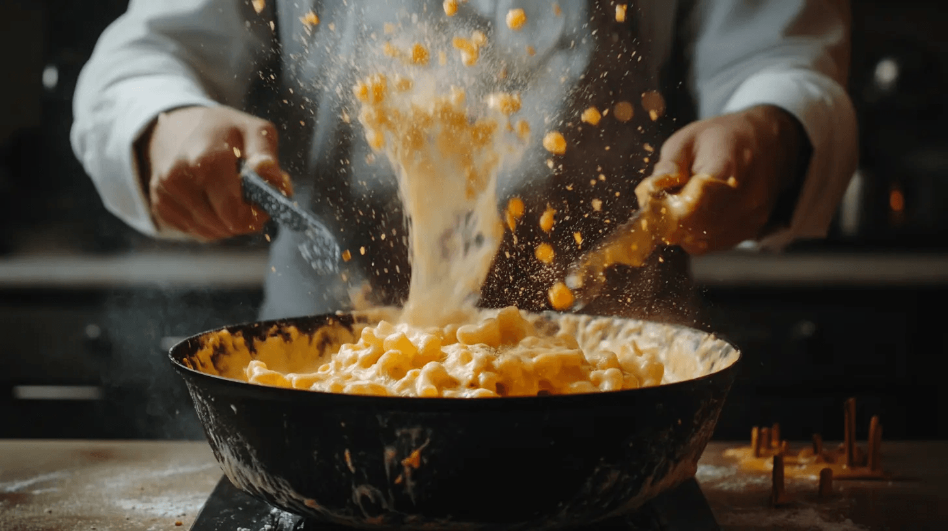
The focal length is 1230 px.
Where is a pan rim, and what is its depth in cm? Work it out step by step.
Location: (428, 401)
Endpoints: (172, 363), (737, 368)
Size in the image = √((737 − 172)² + (368 − 363)²) = 565 px
Real size ≈ 34.0 cm
Distance = focal length × real size ÷ size in the image = 1230 × 34.0 ÷ 565 = 74.0 cm
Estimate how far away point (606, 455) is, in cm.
76.3
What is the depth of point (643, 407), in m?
0.763
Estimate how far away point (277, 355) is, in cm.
95.6
